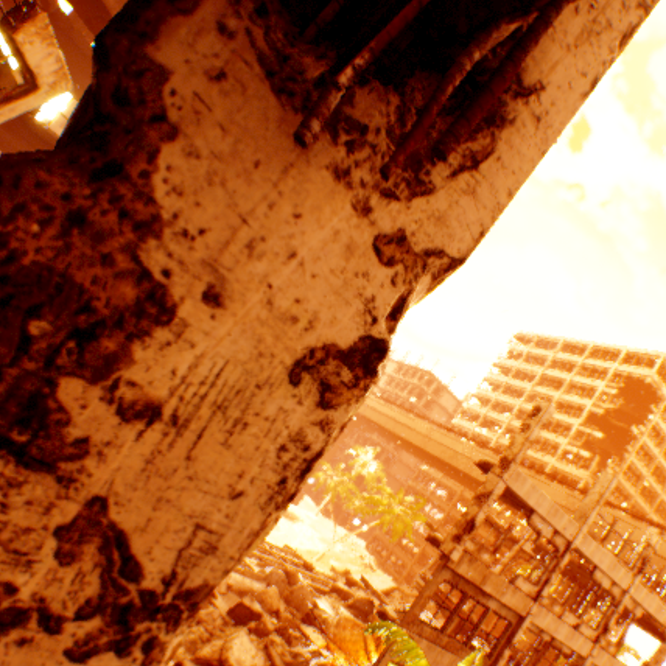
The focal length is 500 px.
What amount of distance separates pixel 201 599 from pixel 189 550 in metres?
0.09

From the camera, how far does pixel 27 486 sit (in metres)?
0.65

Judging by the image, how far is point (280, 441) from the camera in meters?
0.78

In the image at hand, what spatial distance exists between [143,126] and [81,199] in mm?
119

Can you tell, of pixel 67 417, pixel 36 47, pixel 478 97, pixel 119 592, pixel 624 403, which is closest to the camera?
pixel 478 97

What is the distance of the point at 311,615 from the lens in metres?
28.9

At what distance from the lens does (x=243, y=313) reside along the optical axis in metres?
0.74

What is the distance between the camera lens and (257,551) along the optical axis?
37.4 metres

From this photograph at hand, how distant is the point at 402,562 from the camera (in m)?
65.7

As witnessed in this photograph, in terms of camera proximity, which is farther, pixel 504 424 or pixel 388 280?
pixel 504 424

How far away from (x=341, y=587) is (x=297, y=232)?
3926cm

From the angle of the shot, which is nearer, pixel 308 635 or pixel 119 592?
pixel 119 592

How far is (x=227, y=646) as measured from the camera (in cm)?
1927

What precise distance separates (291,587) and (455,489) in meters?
40.8

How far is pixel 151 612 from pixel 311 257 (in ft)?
1.90

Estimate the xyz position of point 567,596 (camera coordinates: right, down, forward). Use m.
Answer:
(9.09, 10.25, 17.78)

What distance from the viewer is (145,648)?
2.39ft

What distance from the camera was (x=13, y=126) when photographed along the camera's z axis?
1526cm

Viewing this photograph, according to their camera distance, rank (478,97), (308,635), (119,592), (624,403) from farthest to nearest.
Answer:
(624,403)
(308,635)
(119,592)
(478,97)

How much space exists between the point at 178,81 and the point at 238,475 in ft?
1.77

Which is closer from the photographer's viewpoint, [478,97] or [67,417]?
[478,97]

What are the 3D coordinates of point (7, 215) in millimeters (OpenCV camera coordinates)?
(-370, -130, 618)

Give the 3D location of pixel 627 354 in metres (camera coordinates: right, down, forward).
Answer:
(38.04, 2.82, 61.26)
